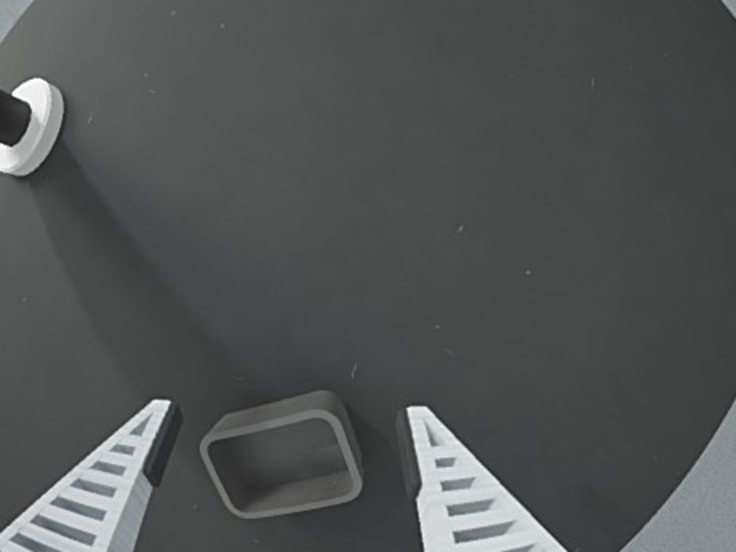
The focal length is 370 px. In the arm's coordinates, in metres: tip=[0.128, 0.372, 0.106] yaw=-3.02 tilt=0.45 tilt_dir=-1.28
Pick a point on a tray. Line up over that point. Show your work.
Tray: at (285, 456)
Spot straight below the gripper: (326, 333)
Error right in the picture ≈ -0.027 m
Error up in the picture ≈ -0.086 m
Picture right, in the arm's axes = (cos(yaw), sin(yaw)) = (cos(-3.02), sin(-3.02)) = (-0.993, -0.121)
Picture up, in the arm's axes = (-sin(yaw), cos(yaw)) = (0.121, -0.993)
Move = error right × picture right + error up × picture up = -0.027 × (-0.993, -0.121) + (-0.086) × (0.121, -0.993) = (0.016, 0.089) m
Target = tip + move = (0.128, 0.372) + (0.016, 0.089) = (0.144, 0.461) m
Length of the move = √(0.016² + 0.089²) = 0.090 m
Lined up before moving (within 0.02 m)? 0.090 ≥ 0.02, so no
